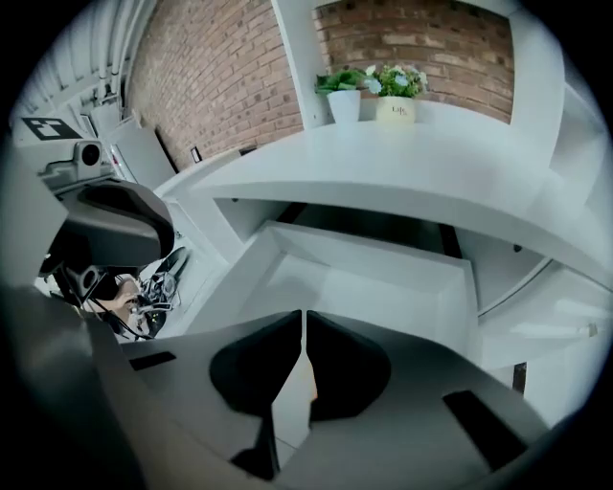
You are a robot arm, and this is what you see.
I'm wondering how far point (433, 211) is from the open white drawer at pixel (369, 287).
roughly 20.4 cm

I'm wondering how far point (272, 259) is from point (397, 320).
roughly 26.0 cm

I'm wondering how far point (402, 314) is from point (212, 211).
roughly 36.1 cm

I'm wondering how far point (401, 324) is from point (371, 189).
roughly 22.2 cm

